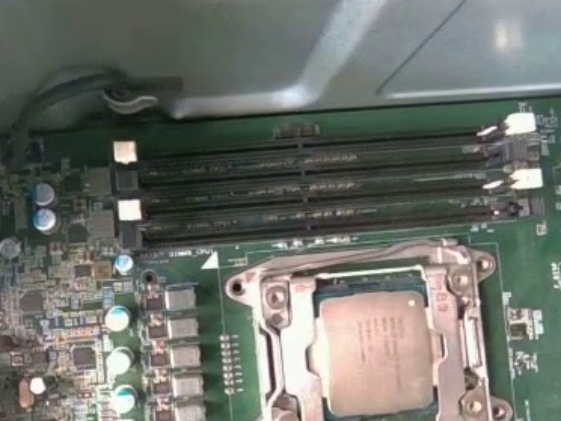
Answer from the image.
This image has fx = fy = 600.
**Question:** Could you figure out which of the spot at pixel (508, 21) and the spot at pixel (321, 368) is farther away?
**Answer:** The spot at pixel (321, 368).

**Question:** How far is the spot at pixel (522, 196) from the spot at pixel (358, 317)?
**Answer:** About 0.075 m.

**Question:** Please tell me the depth of the spot at pixel (94, 212) as seen from the camera.
**Answer:** About 0.212 m.

**Question:** Between the spot at pixel (508, 21) and the spot at pixel (323, 210), how far is it?
**Answer:** About 0.088 m.

